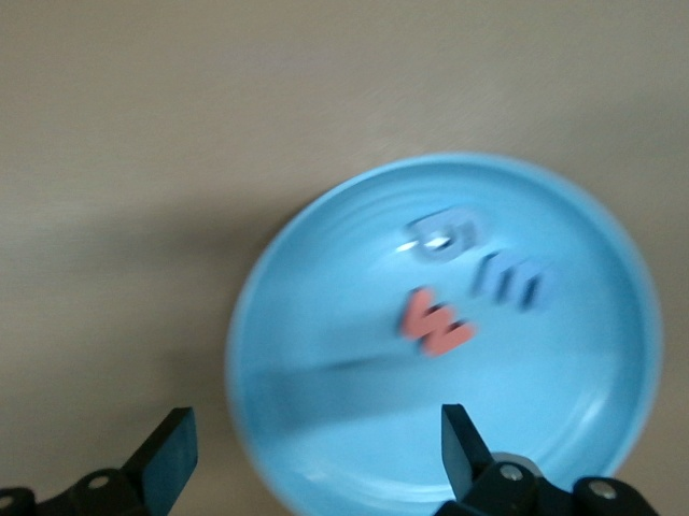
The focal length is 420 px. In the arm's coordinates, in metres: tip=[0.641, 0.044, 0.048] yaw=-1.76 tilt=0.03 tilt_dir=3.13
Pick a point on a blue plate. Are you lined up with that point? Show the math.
Blue plate: at (322, 321)
Spot straight below the gripper: (324, 364)
Offset right in the image ≈ -0.001 m
Offset up in the image ≈ 0.022 m
Image right, in the arm's axes = (cos(yaw), sin(yaw)) = (cos(-1.76), sin(-1.76)) = (-0.188, -0.982)
Image up, in the arm's axes = (-sin(yaw), cos(yaw)) = (0.982, -0.188)
Move = offset right * image right + offset up * image up = -0.001 * (-0.188, -0.982) + 0.022 * (0.982, -0.188) = (0.022, -0.003) m
New position = tip + move = (0.641, 0.044) + (0.022, -0.003) = (0.663, 0.041) m
Length of the move = sqrt(0.022^2 + (-0.003)^2) = 0.022 m
Lined up (within 0.02 m)? 0.022 >= 0.02, so no
